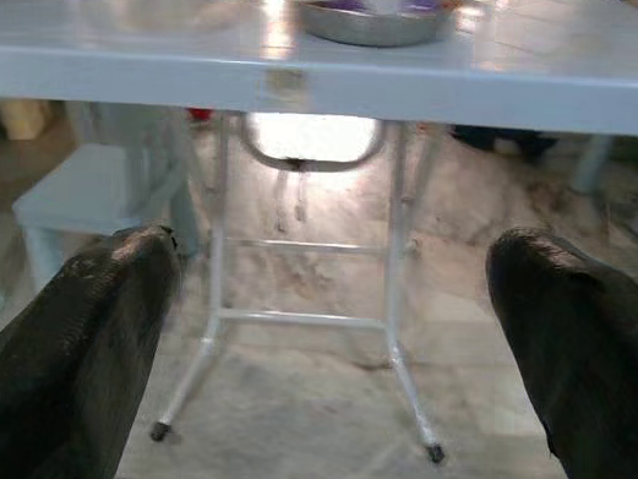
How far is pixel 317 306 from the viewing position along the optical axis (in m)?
1.231

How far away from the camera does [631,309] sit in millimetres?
70

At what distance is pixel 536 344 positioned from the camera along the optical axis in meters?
0.086

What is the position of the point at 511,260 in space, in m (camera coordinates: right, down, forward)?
(0.037, 0.004, 0.097)

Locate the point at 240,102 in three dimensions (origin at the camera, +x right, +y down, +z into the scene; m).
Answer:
(-0.063, -0.111, 0.400)

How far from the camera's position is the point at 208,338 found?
103.0 centimetres

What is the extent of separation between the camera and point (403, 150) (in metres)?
0.882

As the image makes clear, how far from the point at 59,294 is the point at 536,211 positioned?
1637mm

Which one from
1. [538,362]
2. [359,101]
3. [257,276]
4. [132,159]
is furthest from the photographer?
[257,276]

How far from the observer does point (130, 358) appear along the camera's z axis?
0.254ft

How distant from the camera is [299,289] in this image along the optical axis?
4.185 ft

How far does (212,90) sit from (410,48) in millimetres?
173

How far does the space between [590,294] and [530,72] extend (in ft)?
1.170

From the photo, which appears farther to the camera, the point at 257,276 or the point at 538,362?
the point at 257,276

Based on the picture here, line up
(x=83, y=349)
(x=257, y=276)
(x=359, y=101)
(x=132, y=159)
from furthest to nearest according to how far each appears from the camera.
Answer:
(x=257, y=276) → (x=132, y=159) → (x=359, y=101) → (x=83, y=349)

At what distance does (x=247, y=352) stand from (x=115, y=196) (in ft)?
1.468

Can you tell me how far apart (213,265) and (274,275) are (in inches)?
14.06

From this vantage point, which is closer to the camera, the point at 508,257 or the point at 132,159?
the point at 508,257

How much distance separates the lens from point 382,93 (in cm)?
38.7

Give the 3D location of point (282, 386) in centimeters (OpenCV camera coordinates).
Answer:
(-7.7, 30.6, 105.8)

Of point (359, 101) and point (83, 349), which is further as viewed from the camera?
point (359, 101)

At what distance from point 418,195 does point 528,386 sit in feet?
2.757

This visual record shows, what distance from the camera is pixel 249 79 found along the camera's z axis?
39.1cm
